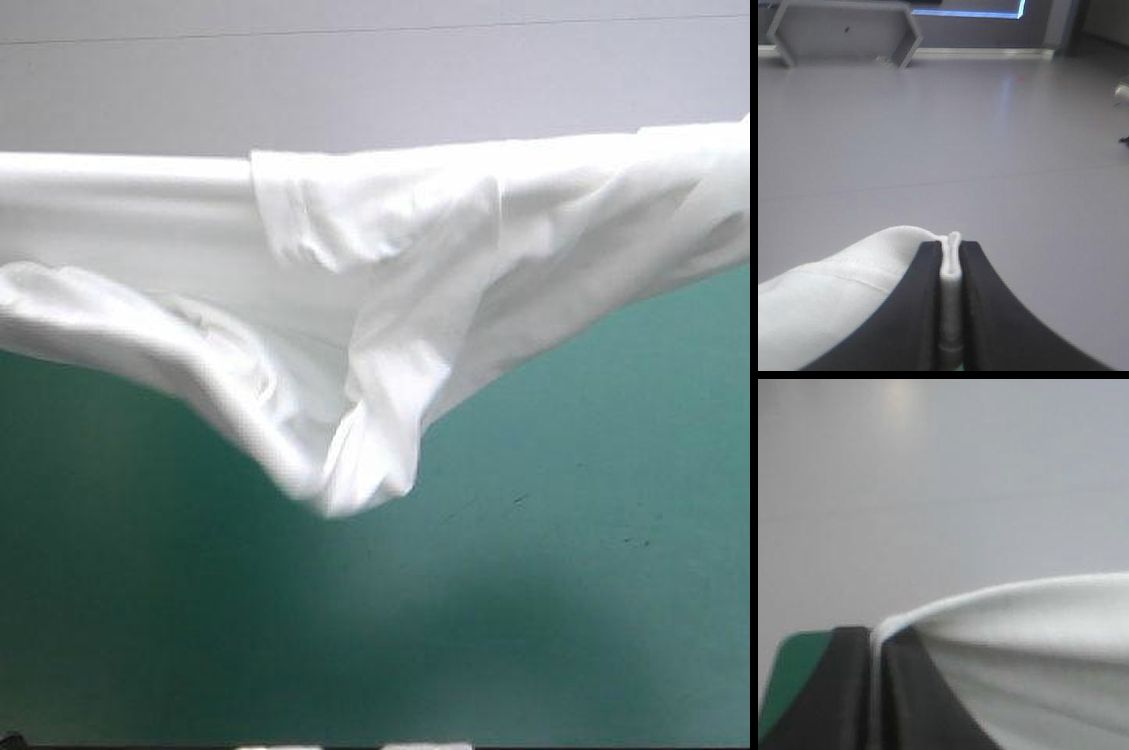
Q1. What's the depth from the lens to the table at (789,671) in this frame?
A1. The distance between the lens and the table at (789,671) is 85.9 cm.

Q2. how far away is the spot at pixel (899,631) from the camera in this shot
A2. The spot at pixel (899,631) appears at a camera distance of 11.4 cm.

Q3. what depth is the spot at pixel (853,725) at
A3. The spot at pixel (853,725) is at a depth of 8.7 cm.

